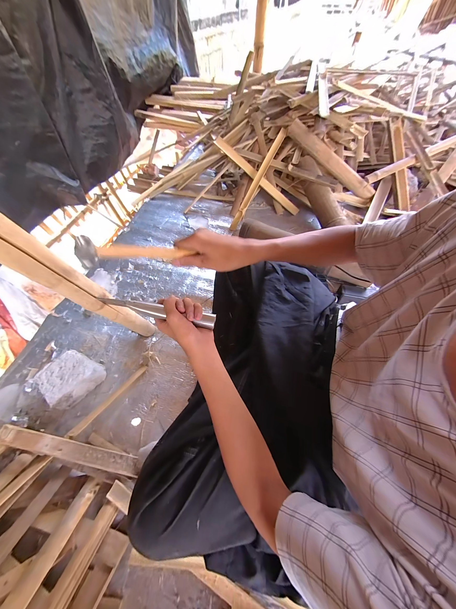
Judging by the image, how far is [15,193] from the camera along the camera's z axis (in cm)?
90.2

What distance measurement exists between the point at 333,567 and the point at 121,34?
2.044m

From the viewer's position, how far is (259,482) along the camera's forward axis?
297 millimetres

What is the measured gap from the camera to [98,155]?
3.700 ft

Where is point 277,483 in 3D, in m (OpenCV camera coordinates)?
(0.077, 0.279, 0.305)

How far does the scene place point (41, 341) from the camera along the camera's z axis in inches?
26.29

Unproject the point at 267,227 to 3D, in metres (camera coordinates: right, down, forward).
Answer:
(0.160, -0.315, 0.796)

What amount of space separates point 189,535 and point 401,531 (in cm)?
29.1

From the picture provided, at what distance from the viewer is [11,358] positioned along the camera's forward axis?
105.4cm

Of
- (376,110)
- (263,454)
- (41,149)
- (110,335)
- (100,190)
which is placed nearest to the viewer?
(263,454)

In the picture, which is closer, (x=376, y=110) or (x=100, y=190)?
(x=376, y=110)

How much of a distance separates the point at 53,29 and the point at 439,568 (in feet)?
5.647

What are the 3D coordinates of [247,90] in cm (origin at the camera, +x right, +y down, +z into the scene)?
(10.1, -112.1, 102.6)

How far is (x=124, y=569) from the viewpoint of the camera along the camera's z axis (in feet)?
1.316

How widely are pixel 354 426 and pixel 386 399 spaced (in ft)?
0.243

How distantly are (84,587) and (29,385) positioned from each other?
48.8cm

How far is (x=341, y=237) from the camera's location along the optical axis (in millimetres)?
383

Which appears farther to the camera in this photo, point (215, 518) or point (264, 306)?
point (264, 306)

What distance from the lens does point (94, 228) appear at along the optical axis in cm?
147.3

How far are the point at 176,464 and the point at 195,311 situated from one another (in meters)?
0.264

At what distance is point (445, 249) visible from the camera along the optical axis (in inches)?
8.35

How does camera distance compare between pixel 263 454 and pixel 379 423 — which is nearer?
pixel 379 423

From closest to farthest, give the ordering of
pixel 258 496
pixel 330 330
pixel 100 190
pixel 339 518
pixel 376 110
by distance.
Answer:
pixel 339 518 → pixel 258 496 → pixel 330 330 → pixel 376 110 → pixel 100 190
